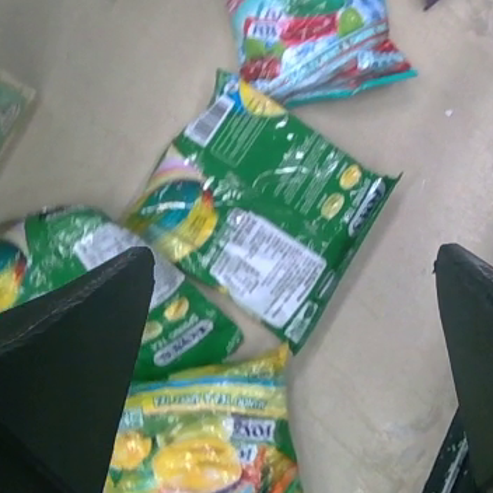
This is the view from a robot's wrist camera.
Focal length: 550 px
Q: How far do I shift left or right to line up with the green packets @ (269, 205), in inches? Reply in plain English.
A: It's 1.1 inches left.
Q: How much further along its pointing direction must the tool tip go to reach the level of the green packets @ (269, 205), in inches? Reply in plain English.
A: 5.7 inches along the approach axis.
